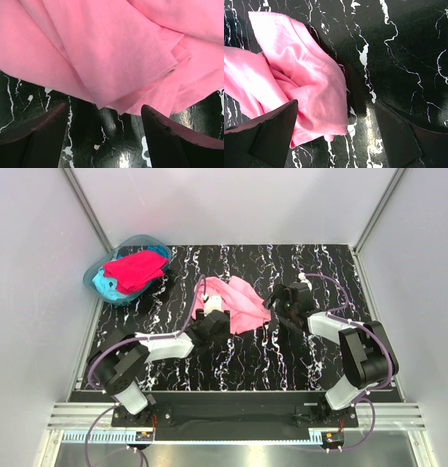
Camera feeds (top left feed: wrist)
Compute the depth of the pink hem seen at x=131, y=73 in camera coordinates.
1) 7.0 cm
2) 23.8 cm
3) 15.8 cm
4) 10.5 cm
3)
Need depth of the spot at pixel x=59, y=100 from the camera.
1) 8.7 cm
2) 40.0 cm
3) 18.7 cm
3)
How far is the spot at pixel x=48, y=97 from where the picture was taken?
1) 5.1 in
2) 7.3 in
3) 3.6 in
2)
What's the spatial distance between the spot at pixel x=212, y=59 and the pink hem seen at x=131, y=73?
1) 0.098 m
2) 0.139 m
1)
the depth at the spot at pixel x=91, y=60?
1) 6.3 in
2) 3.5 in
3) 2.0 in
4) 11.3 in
1)
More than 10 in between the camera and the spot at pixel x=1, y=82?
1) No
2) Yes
1)
